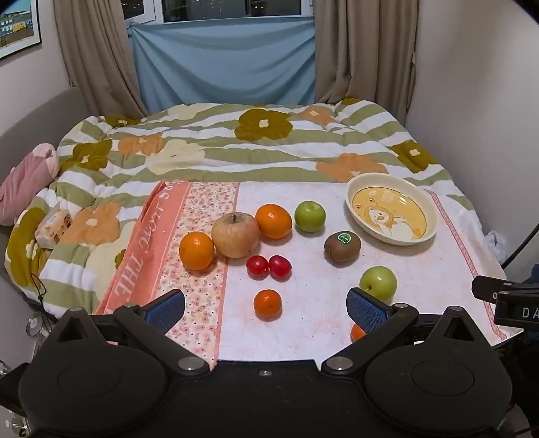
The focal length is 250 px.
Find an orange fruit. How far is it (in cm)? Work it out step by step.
Position in the image: (274, 219)
Edge pixels: (267, 203), (281, 238)
Apparent size = √((281 - 267)² + (238 - 203)²) = 38 px
Physical size ≈ 6.0 cm
Depth = focal length · physical size / apparent size = 250 · 6.0 / 38 = 39.5 cm
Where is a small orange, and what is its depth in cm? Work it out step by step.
Position in the image: (268, 305)
Edge pixels: (267, 289), (267, 319)
Apparent size = 319 - 289 = 30 px
Physical size ≈ 3.9 cm
Depth = focal length · physical size / apparent size = 250 · 3.9 / 30 = 32.5 cm
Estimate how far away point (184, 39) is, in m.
1.14
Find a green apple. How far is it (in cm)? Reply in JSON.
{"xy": [379, 280], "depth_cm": 31.3}
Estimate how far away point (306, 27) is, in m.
1.13
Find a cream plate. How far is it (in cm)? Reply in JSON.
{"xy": [393, 210], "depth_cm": 46.0}
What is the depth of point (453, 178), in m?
1.02
